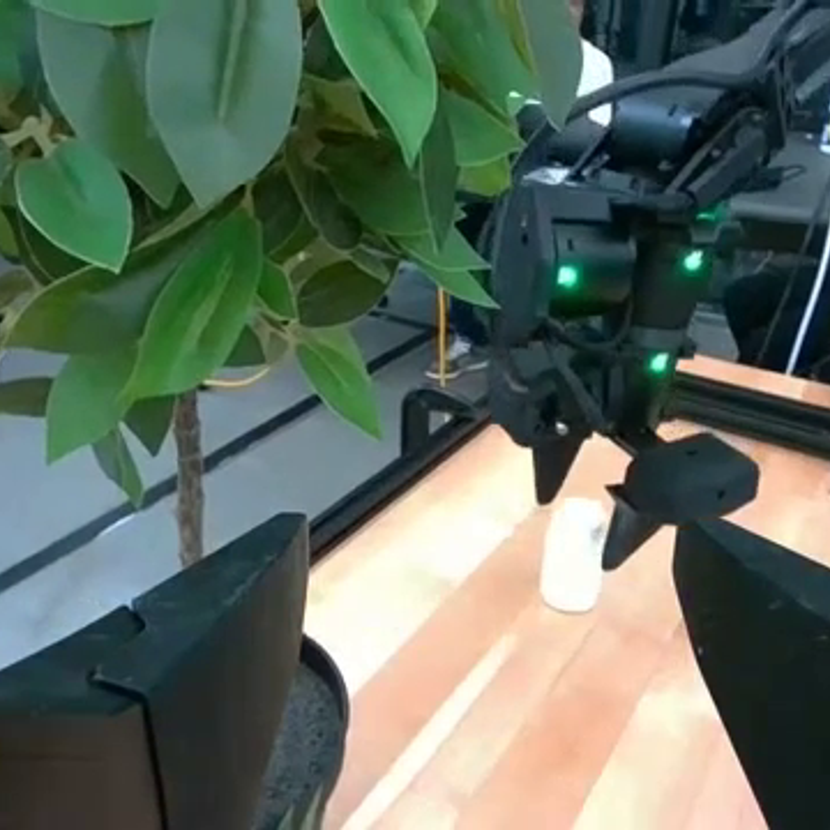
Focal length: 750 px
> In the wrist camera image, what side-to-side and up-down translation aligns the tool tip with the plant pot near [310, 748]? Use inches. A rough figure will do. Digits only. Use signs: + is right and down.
[-2, +7]
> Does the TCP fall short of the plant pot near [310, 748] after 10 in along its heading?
Nope
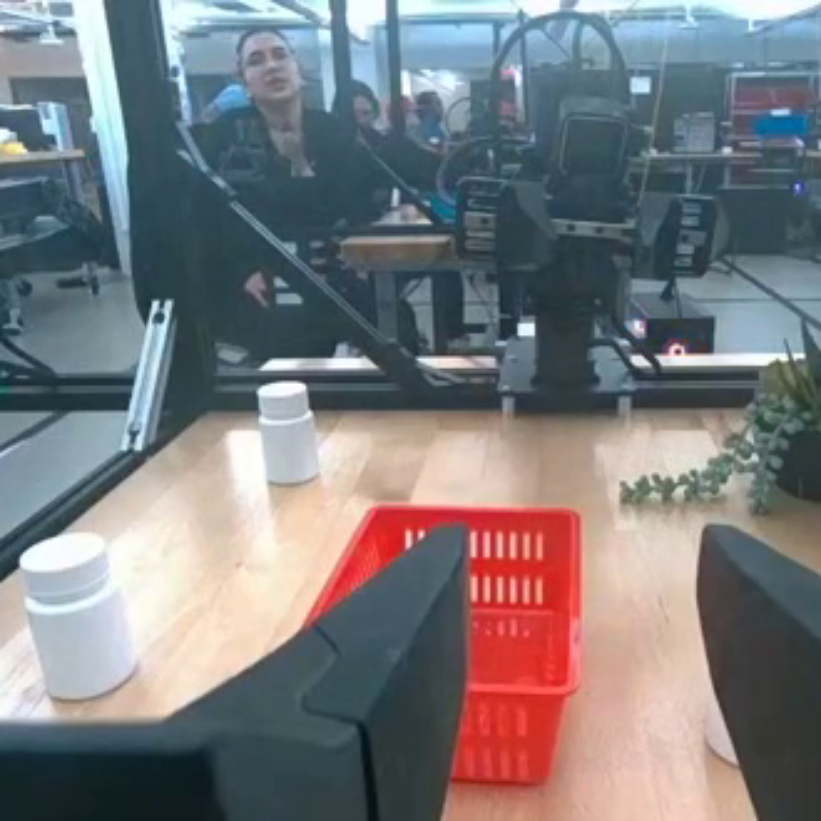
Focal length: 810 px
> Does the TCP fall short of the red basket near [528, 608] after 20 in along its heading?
Nope
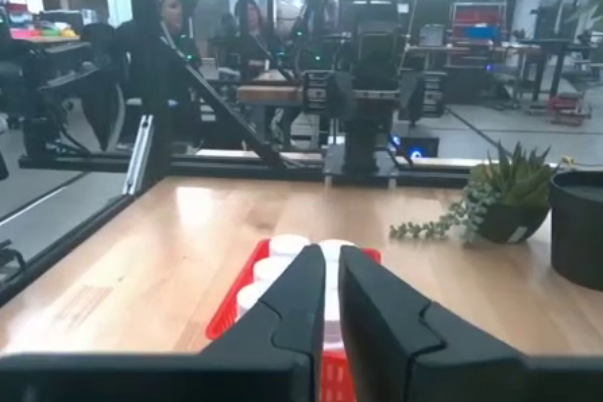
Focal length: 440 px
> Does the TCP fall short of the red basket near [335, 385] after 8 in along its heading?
Nope
